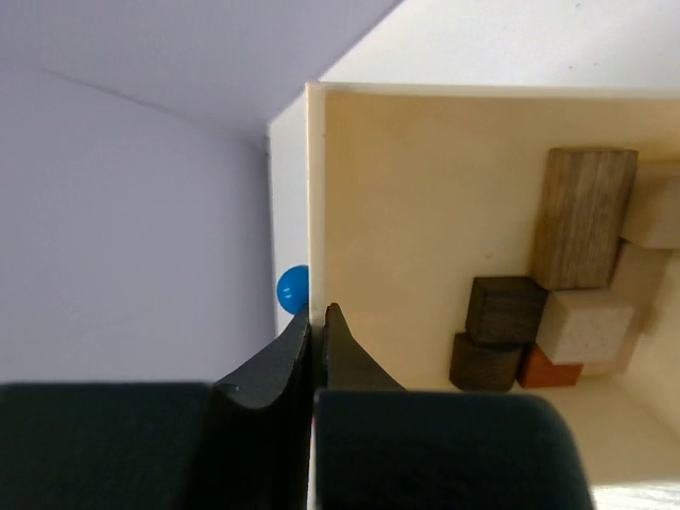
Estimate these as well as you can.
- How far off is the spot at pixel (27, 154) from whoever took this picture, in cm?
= 44.8
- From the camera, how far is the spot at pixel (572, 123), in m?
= 0.180
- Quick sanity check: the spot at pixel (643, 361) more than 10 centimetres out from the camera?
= Yes.
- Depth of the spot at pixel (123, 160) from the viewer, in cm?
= 51.1
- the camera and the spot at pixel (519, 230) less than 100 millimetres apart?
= No.
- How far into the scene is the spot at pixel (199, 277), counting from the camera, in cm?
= 53.1
